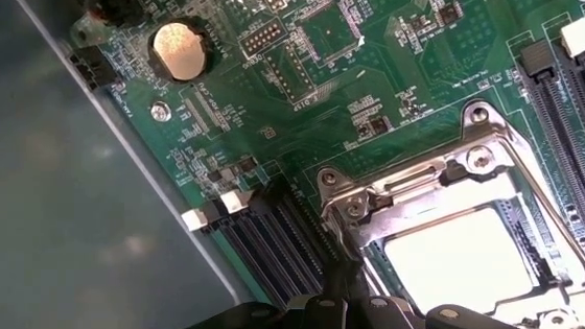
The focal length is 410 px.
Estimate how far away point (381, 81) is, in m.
0.133
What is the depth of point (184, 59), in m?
0.142
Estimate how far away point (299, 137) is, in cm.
14.9
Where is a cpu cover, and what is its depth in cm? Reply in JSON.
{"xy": [434, 187], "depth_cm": 13.7}
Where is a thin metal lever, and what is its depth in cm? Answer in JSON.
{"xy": [545, 198], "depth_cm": 11.9}
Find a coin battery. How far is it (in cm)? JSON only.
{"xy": [180, 48], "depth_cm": 14.1}
